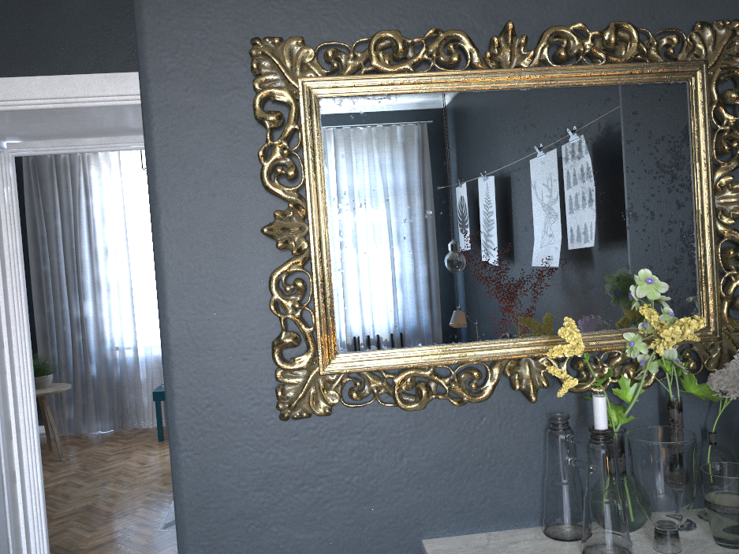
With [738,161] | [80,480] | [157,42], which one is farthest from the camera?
[80,480]

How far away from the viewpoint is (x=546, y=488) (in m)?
1.45

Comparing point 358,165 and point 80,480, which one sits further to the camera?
point 80,480

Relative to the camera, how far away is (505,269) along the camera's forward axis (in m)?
1.46

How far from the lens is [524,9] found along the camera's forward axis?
1470 mm

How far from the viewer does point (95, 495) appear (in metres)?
5.00

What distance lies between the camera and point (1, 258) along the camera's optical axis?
10.8 ft

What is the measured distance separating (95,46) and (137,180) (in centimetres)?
464

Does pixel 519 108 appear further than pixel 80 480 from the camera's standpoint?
No

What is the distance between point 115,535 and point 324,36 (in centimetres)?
374

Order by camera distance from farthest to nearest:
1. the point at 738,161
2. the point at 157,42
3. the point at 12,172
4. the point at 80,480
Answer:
1. the point at 80,480
2. the point at 12,172
3. the point at 738,161
4. the point at 157,42

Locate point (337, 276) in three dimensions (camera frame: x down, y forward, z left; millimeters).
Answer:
(-2, 1426, 64)

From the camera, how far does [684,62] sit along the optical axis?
1.47 meters

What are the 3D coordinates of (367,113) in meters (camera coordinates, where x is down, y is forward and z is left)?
(-0.33, 1.42, 0.00)

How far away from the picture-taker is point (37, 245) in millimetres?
6840

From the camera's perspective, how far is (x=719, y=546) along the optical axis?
4.42ft

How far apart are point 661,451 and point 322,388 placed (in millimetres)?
654

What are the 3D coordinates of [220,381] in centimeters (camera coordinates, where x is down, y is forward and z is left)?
(21, 143, 30)

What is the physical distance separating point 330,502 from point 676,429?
714 millimetres

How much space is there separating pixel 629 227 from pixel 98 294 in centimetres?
634

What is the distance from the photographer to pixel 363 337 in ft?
4.70

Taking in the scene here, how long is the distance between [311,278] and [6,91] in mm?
1649

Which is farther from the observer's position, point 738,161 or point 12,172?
point 12,172
